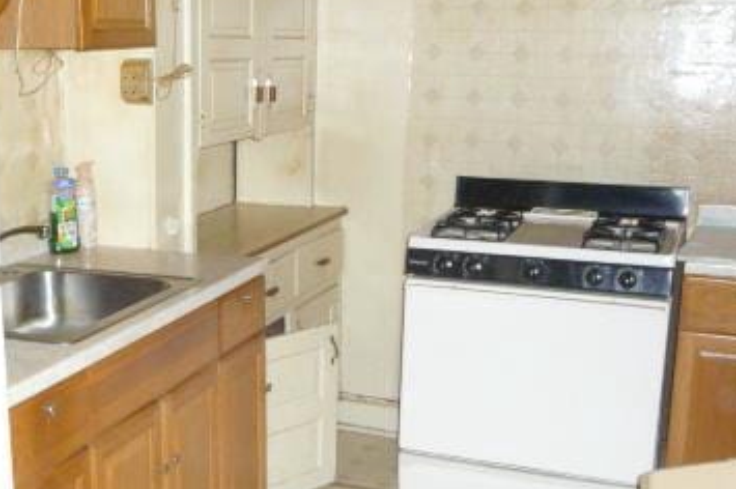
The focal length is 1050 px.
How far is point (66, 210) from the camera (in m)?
2.875
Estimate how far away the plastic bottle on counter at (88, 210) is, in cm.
293.6
